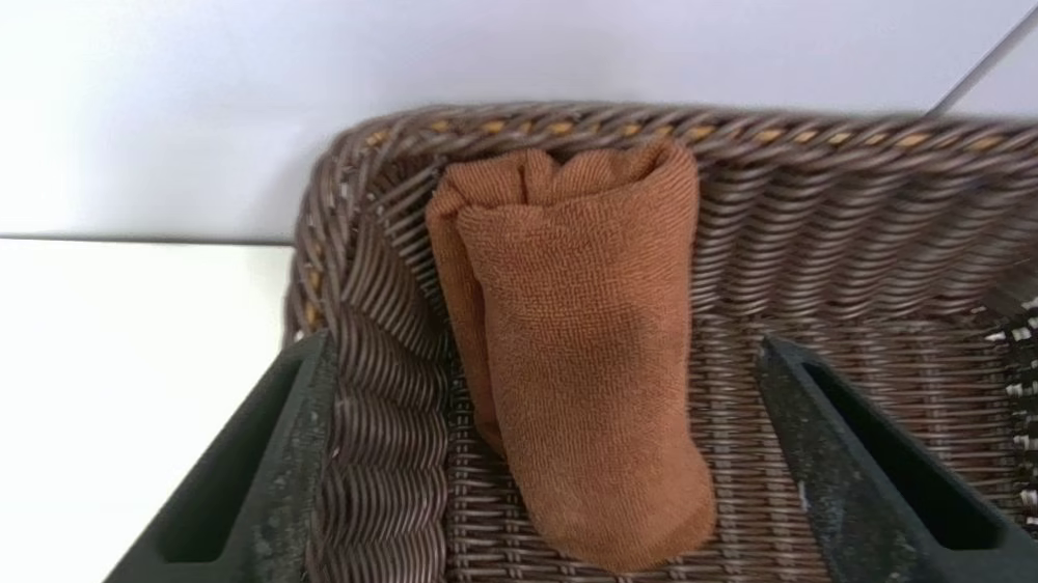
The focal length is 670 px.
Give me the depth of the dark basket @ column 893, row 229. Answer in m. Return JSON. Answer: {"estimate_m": 0.228}
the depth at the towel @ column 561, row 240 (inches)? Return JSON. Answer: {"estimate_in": 6.3}
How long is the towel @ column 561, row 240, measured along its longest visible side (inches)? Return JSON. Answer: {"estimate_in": 5.0}
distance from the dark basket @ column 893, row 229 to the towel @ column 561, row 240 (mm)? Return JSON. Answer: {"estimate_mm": 139}
